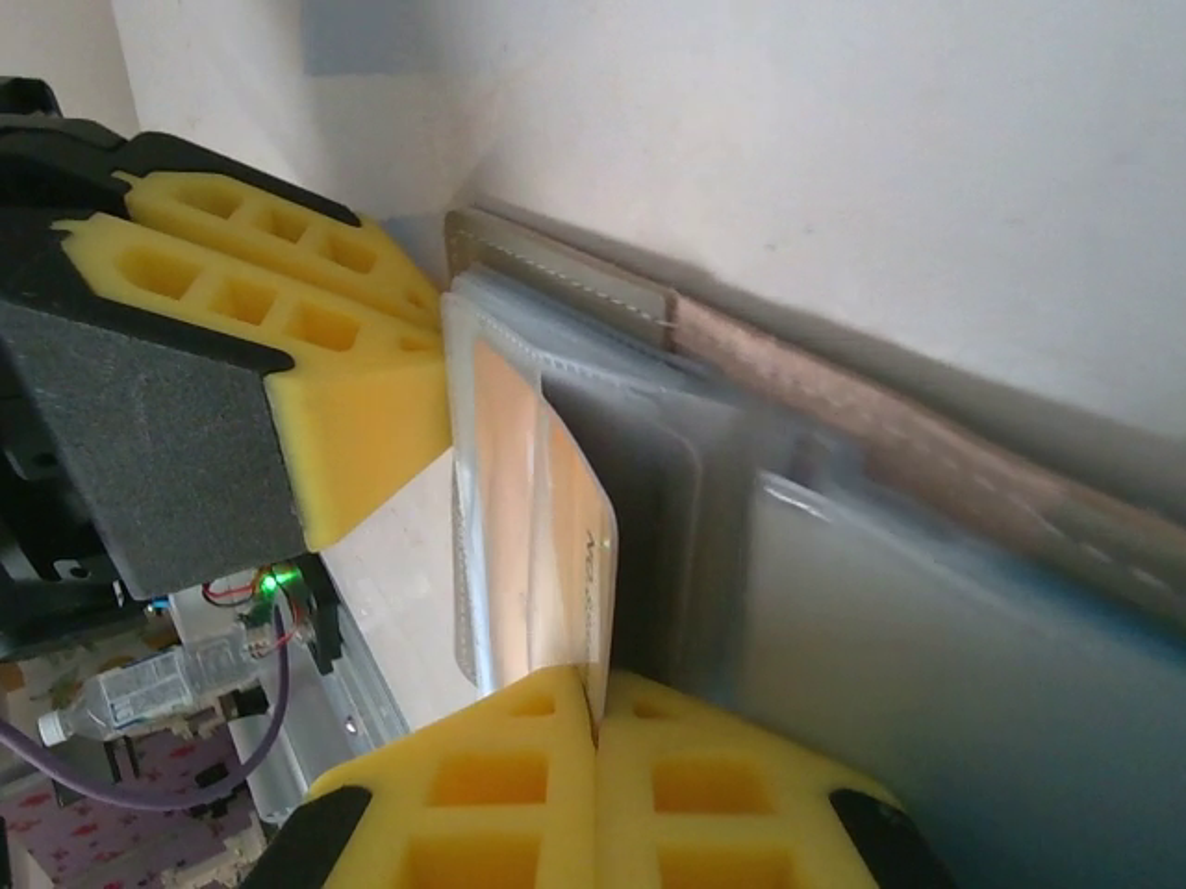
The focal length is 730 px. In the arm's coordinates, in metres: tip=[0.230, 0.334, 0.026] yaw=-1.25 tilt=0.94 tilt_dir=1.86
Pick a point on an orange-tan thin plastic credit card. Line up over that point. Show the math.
Orange-tan thin plastic credit card: pixel (556, 538)
Spot straight below the gripper: (645, 680)
Gap right in the picture ≈ -0.010 m
Gap up in the picture ≈ 0.020 m
Picture right, in the arm's axes = (cos(yaw), sin(yaw)) = (cos(-1.25), sin(-1.25)) = (0.315, -0.949)
Picture up, in the arm's axes = (-sin(yaw), cos(yaw)) = (0.949, 0.315)
Move = gap right * picture right + gap up * picture up = -0.010 * (0.315, -0.949) + 0.020 * (0.949, 0.315) = (0.016, 0.016) m
Target = tip + move = (0.230, 0.334) + (0.016, 0.016) = (0.246, 0.350) m
Length of the move = sqrt(0.016^2 + 0.016^2) = 0.023 m
Lined up to begin with (within 0.02 m)? 0.023 >= 0.02, so no
